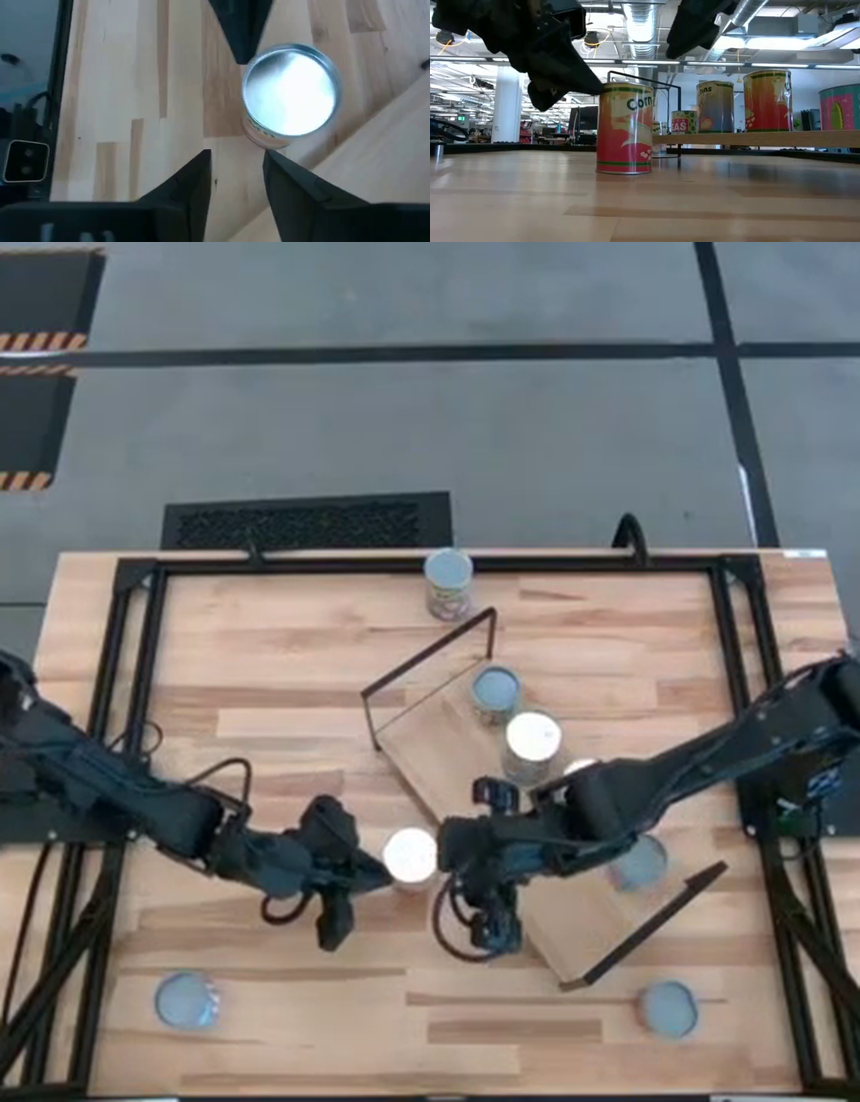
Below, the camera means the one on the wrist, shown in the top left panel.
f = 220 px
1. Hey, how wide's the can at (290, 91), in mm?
Close to 65 mm.
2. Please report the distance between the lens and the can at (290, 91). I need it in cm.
It's 15 cm away.
